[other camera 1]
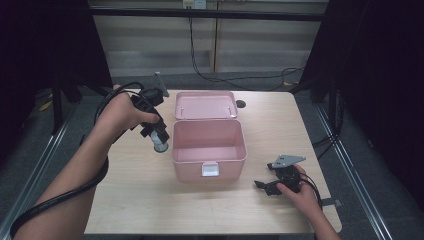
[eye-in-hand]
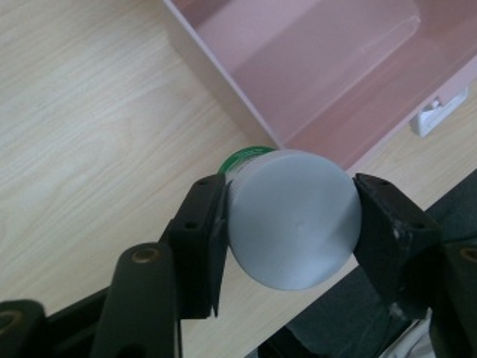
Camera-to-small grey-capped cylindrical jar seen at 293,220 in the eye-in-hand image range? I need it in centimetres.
8.9 cm
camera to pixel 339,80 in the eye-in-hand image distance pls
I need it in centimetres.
29.9 cm
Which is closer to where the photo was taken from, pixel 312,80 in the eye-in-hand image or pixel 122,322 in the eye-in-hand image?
pixel 122,322 in the eye-in-hand image
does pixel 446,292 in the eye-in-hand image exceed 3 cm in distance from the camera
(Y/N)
Y
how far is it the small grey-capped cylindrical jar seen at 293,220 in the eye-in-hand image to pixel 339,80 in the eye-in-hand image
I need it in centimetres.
24.8 cm
